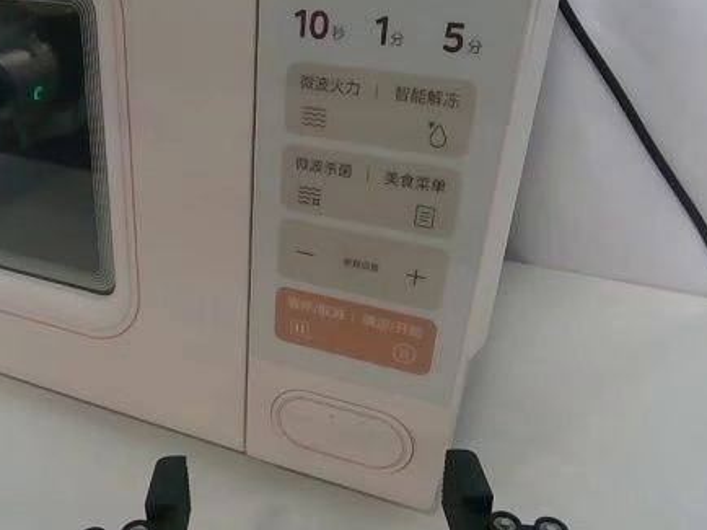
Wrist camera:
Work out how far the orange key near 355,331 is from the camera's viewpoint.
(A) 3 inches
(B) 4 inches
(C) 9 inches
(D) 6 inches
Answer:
C
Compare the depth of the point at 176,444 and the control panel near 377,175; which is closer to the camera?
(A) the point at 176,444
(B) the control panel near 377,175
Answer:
B
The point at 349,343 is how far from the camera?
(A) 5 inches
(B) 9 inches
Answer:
B
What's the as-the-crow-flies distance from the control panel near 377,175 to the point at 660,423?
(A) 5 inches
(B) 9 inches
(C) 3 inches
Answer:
B
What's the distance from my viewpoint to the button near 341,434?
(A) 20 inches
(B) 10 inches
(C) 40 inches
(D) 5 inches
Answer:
B
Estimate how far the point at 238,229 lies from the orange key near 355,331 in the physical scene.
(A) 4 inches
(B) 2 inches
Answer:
B
